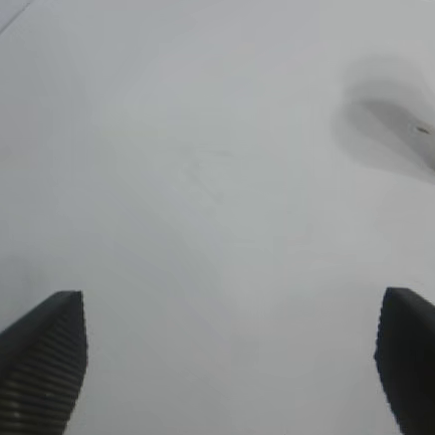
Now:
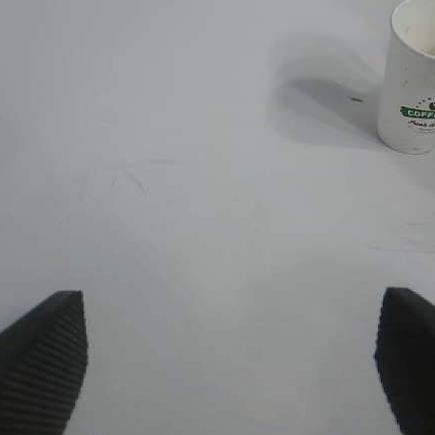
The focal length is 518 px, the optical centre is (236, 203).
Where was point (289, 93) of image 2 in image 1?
[357, 112]
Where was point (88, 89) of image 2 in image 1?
[161, 71]
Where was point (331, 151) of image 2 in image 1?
[389, 176]
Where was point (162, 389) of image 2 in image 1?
[184, 376]
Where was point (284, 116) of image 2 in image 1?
[348, 133]
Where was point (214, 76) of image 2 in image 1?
[285, 81]
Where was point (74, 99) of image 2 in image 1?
[146, 79]
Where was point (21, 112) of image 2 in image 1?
[94, 81]
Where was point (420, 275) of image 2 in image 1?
out of view
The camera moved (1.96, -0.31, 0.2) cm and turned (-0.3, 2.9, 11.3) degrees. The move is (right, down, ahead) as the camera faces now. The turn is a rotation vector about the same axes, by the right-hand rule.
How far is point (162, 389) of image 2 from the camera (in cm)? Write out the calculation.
Match in image 1: (184, 376)
Lens distortion: small
With the camera's turn undone = (184, 376) rotated by (0.3, -2.9, -11.3) degrees = (193, 383)
Disparity in x = 193 - 162 = 31 px
Pixels from centre = 193 - 236 = -43 px
Depth = (focal length × move right - pixels from centre × move ahead) / disparity = (518 × 1.96 - (-43) × 0.2) / 31 = (1015.28 - (-8.6)) / 31 = 1023.88 / 31 = 33.0 cm
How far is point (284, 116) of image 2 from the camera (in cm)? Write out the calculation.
Match in image 1: (348, 133)
Lens distortion: small
With the camera's turn undone = (348, 133) rotated by (0.3, -2.9, -11.3) degrees = (305, 113)
Disparity in x = 305 - 284 = 21 px
Pixels from centre = 305 - 236 = 69 px
Depth = (focal length × move right - pixels from centre × move ahead) / disparity = (518 × 1.96 - 69 × 0.2) / 21 = (1015.28 - 13.8) / 21 = 1001.48 / 21 = 47.7 cm
